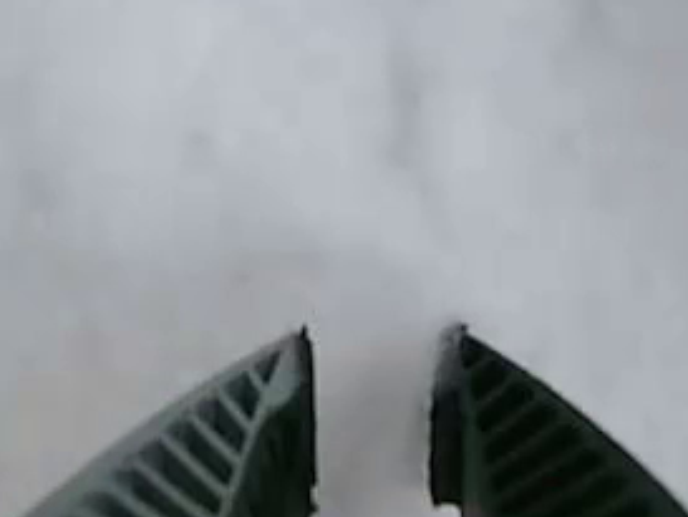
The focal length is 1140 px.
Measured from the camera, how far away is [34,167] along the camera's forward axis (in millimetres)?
141

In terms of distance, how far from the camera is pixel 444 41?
0.129 meters

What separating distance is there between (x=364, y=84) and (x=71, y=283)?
0.143 ft

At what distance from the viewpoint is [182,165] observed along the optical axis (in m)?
0.137

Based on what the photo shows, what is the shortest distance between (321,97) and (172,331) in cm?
3.3

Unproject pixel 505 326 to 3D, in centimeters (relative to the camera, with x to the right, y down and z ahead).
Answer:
(1.8, 0.8, 13.0)

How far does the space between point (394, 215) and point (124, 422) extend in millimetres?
41

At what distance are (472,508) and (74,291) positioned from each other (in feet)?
0.193

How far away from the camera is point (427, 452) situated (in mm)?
131

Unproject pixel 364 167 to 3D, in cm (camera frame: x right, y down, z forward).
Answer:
(0.2, -1.1, 13.2)

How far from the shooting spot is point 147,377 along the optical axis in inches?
5.49

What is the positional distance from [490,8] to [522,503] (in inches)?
2.21

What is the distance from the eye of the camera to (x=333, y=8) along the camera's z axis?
0.132 metres

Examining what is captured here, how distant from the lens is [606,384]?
12.8 centimetres

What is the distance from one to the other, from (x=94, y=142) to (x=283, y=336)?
3.3cm

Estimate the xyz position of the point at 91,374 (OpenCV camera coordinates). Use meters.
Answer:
(-0.031, 0.014, 0.141)

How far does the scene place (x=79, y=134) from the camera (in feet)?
0.457

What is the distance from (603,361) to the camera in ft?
0.421
